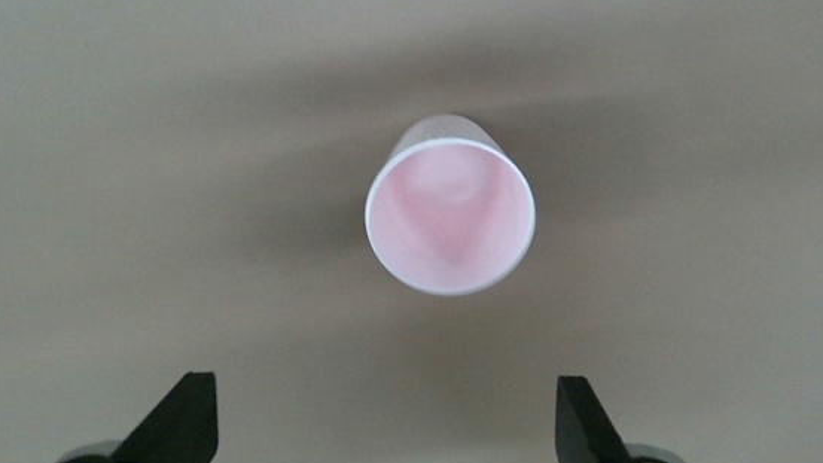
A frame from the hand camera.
TCP approach distance the pink cup: 0.177 m
the pink cup left or right of hand: right
Aim at the pink cup image vertical direction: up
